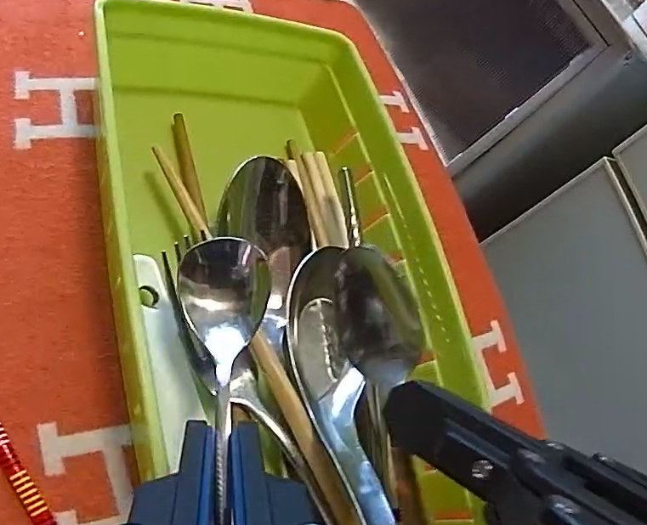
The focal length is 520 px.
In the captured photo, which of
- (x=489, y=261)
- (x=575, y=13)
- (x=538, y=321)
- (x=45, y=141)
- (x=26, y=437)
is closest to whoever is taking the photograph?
(x=26, y=437)

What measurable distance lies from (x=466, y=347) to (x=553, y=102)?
49.8cm

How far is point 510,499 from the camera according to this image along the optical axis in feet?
0.333

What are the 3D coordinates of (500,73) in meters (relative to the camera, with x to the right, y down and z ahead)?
(0.235, -0.241, 0.618)

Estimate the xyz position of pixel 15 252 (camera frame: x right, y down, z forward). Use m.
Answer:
(-0.104, -0.005, 0.157)

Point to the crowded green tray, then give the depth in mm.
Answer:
(213, 42), 207 mm

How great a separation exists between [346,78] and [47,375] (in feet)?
0.587

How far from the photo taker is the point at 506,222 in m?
0.744

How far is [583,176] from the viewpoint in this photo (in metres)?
0.565

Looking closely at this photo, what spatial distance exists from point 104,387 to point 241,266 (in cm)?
6.5

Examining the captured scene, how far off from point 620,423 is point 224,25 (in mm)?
573

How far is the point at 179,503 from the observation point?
3.31 inches

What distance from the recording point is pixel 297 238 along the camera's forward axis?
19.1 centimetres

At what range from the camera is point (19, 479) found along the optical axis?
0.124 m

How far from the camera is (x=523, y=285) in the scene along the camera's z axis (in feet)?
2.099

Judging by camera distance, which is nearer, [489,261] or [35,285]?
[35,285]

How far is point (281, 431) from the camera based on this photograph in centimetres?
16.0

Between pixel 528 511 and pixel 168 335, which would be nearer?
pixel 528 511
